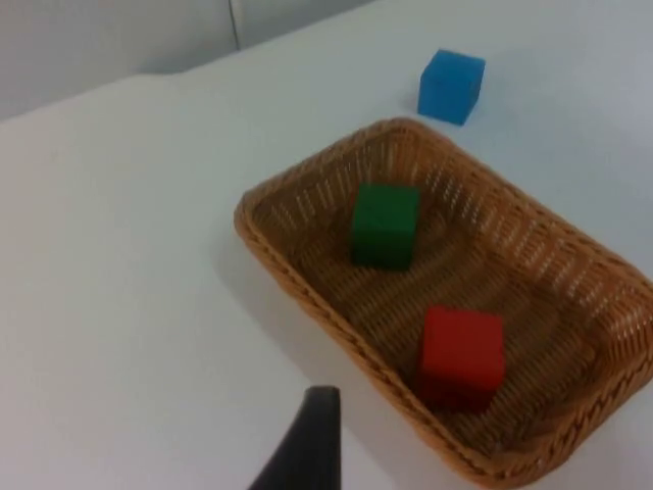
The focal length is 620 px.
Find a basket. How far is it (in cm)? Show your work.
Position in the image: (275, 255)
Edge pixels: (332, 145), (598, 425)
Size in the image = √((598 − 332)² + (425 − 145)²) = 386 px
True size ≈ 29.3 cm
Depth = focal length × true size / size in the image = 620 × 29.3 / 386 = 47.1 cm
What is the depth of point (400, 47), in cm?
73.4
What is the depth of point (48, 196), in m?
0.596
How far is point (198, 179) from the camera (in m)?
0.603
